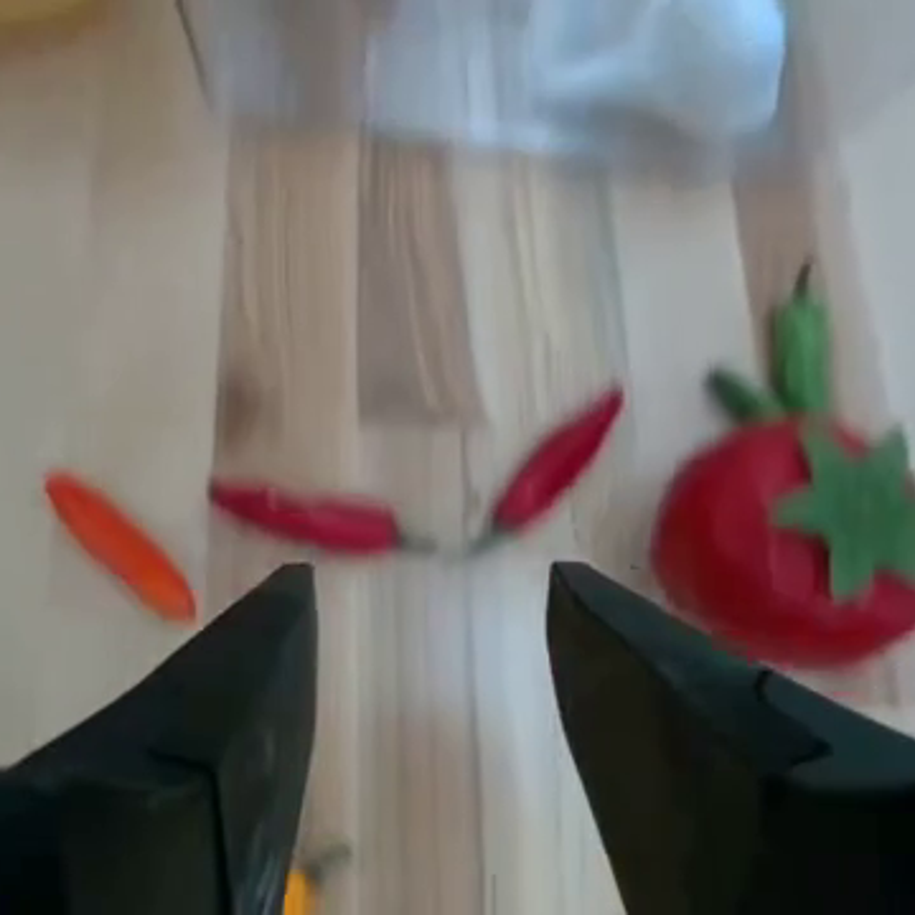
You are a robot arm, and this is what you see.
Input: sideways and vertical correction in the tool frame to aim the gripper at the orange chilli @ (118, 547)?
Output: 7.6 cm to the left, 4.7 cm down
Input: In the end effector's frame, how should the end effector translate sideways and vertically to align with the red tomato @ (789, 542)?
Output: 9.1 cm to the right, 2.9 cm down
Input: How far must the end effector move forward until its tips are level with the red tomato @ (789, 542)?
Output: About 7.8 cm
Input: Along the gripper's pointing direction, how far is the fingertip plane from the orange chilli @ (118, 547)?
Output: About 10.9 cm
